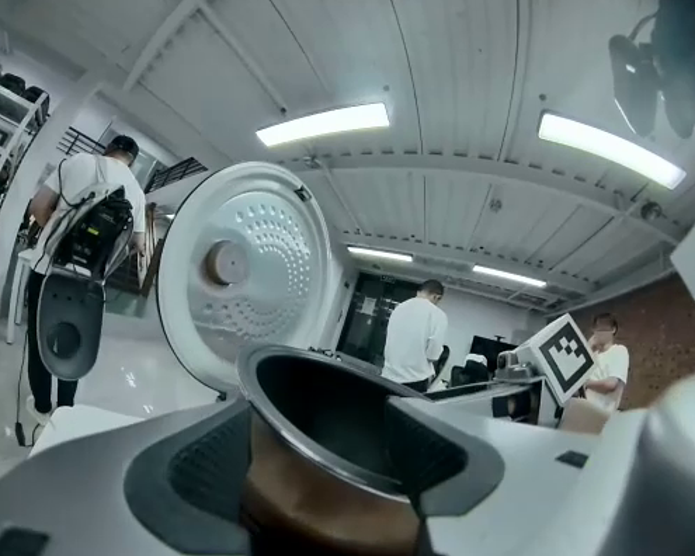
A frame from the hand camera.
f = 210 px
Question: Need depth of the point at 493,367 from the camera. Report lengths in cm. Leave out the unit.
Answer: 397.4

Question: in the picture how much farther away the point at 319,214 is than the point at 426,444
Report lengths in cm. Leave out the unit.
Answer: 24.4

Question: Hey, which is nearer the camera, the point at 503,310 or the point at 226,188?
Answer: point at 226,188

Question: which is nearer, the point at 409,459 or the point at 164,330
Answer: point at 409,459

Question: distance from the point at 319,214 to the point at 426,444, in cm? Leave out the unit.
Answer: 29.6

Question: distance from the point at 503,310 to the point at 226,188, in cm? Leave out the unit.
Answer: 557.0

